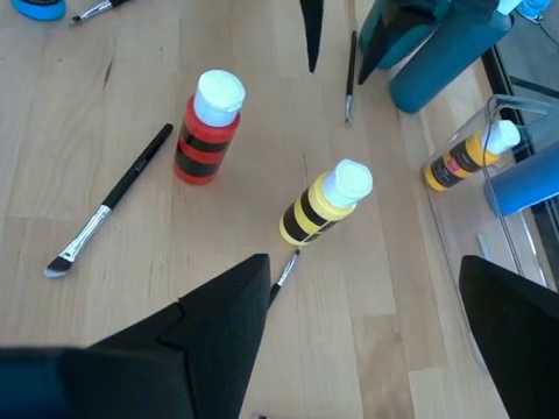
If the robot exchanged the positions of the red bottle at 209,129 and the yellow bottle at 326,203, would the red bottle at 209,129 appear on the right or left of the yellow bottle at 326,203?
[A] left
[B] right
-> [B] right
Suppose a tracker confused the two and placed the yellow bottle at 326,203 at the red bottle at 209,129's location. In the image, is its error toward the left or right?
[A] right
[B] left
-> [B] left
